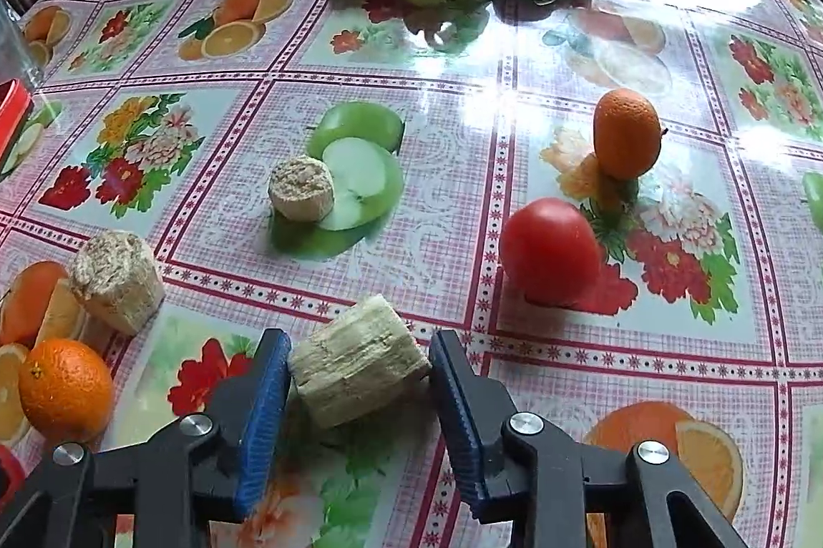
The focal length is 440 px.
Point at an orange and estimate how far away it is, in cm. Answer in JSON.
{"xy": [625, 124], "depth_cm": 14.1}
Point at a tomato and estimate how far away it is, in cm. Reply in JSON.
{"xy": [550, 250], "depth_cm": 12.0}
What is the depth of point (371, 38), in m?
0.237
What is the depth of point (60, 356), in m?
0.114
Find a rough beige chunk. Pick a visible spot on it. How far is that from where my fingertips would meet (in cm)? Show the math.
Where the fingertips would meet: at (360, 349), depth ≈ 12.9 cm
Rough beige chunk: at (363, 360), depth ≈ 10.8 cm
Ahead = object depth - fingertip depth = 10.8 - 12.9 = -2.1 cm
Right of the fingertips ≈ 0.1 cm
Down from the fingertips ≈ -0.3 cm
Total distance = sqrt(ahead^2 + right^2 + down^2) = sqrt((-2.1)^2 + 0.1^2 + (-0.3)^2) = 2.1 cm
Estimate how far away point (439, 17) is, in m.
0.240
